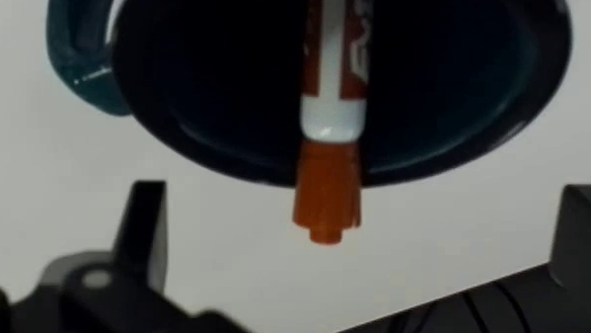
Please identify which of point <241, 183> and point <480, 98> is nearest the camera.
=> point <480, 98>
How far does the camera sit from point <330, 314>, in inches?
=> roughly 24.4 in
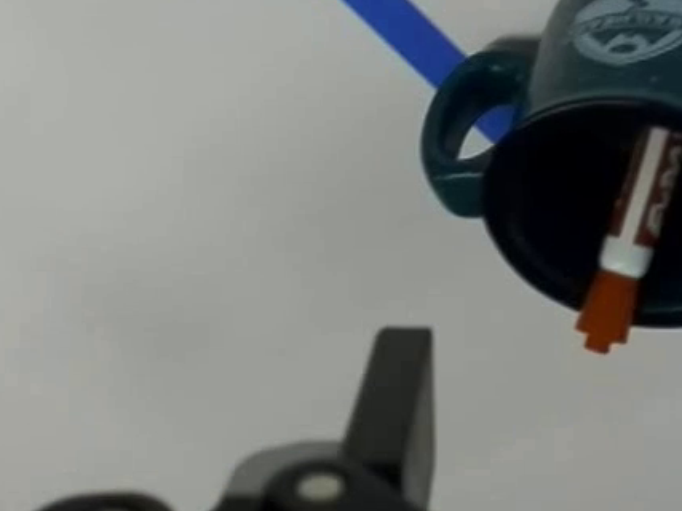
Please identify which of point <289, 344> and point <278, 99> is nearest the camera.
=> point <278, 99>
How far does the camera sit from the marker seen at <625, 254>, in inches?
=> roughly 15.3 in
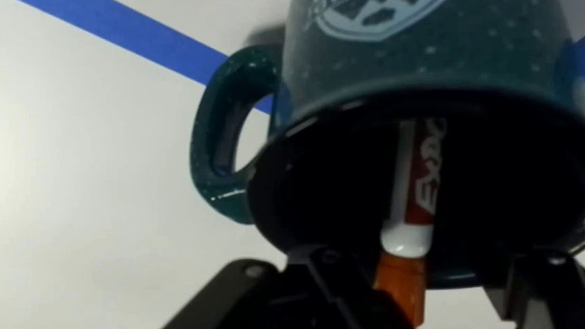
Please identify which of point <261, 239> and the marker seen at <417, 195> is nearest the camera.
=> the marker seen at <417, 195>
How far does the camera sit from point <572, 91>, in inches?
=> roughly 4.4 in
